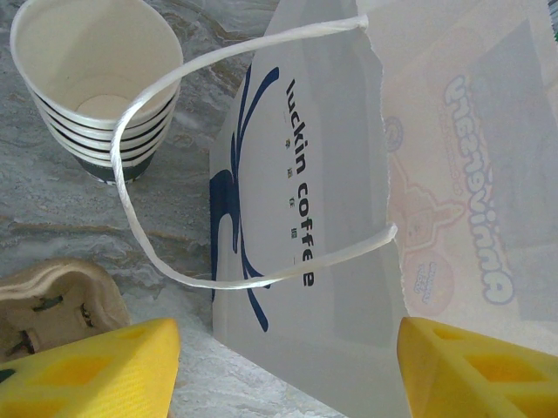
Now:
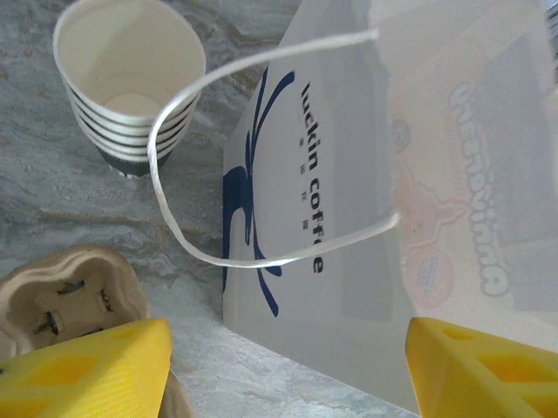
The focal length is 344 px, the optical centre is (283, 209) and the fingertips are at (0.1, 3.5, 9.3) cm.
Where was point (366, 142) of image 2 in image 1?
[358, 142]
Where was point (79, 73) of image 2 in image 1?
[44, 75]
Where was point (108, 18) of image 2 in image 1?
[74, 14]
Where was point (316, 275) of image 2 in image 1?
[307, 288]
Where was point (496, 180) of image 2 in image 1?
[496, 180]
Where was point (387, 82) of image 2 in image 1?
[379, 74]
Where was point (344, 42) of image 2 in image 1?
[331, 30]
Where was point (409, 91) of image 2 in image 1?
[401, 86]
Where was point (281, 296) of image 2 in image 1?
[270, 310]
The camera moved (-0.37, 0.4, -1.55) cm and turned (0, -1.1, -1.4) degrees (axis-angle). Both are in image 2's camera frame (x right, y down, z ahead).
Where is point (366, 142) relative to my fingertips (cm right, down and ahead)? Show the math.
Match in image 1: (358, 142)
Lens distortion: small
With the camera's turn undone = (358, 142) rotated by (0, 1.1, 1.4) degrees = (367, 144)
Disparity in y = 144 - 142 = 2 px, too small to triangulate
Depth ≈ 14.0 cm
Right of the camera = (x - centre x) * depth / focal length = (366 - 283) * 14.0 / 344 = 3.4 cm
Down from the camera = (y - centre y) * depth / focal length = (142 - 209) * 14.0 / 344 = -2.7 cm
From the fingertips = (right, down, depth) - fingertips = (3.4, -2.7, 14.0) - (0.1, 3.5, 9.3) = (3.3, -6.2, 4.7) cm
Is that point where the fingertips would close? no
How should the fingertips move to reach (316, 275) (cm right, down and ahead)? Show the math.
Match in image 1: (307, 288)
Lens distortion: small
With the camera's turn undone = (307, 288) rotated by (0, 1.1, 1.4) degrees = (312, 289)
Disparity in y = 289 - 275 = 14 px
Pixels from centre = 289 - 209 = 80 px
Depth = (focal length * move down - pixels from centre * move ahead) / disparity = (344 * 0.4 - 80 * (-1.55)) / 14 = (137.6 - (-124)) / 14 = 261.6 / 14 = 18.7 cm
Right of the camera = (x - centre x) * depth / focal length = (316 - 283) * 18.7 / 344 = 1.8 cm
Down from the camera = (y - centre y) * depth / focal length = (275 - 209) * 18.7 / 344 = 3.6 cm
From the fingertips = (right, down, depth) - fingertips = (1.8, 3.6, 18.7) - (0.1, 3.5, 9.3) = (1.7, 0.1, 9.4) cm
Is that point where the fingertips would close? no
